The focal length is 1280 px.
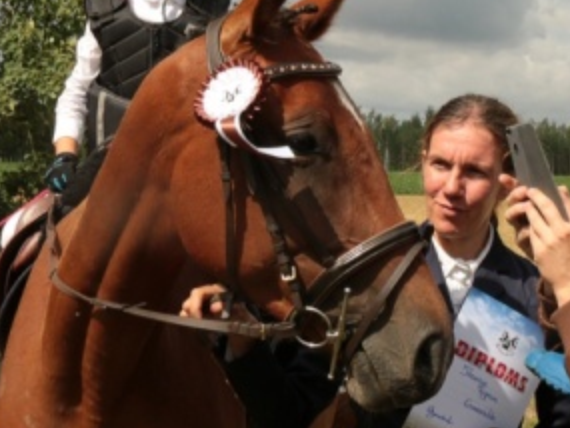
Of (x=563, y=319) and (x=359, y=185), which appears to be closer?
(x=563, y=319)

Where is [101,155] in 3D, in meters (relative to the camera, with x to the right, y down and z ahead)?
(-0.63, -0.20, 4.41)

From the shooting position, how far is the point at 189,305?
10.5ft

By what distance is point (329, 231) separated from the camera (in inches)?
115

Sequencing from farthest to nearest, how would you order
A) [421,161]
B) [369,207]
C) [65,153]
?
[65,153], [421,161], [369,207]

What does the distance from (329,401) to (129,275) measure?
25.0 inches

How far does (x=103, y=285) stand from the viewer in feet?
11.6

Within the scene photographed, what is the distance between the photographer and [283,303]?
3.00 metres

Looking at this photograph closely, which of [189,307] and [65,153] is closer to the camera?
[189,307]

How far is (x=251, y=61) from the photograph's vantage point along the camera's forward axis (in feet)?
9.89

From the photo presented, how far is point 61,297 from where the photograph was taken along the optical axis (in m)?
3.72

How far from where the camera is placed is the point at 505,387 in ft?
10.8

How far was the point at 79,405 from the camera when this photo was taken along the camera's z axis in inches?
150

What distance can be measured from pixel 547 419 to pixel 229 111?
1.25 metres

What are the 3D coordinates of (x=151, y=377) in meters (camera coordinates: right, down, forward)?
(-0.39, 0.48, 3.82)

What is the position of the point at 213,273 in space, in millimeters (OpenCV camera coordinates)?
(-180, 147, 3226)

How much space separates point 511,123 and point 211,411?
51.6 inches

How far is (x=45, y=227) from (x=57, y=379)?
2.51 feet

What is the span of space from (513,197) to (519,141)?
175 mm

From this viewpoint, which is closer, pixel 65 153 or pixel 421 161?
pixel 421 161

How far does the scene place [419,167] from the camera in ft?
11.7

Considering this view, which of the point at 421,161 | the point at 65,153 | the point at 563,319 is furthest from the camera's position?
the point at 65,153

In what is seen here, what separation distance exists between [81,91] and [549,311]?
284cm
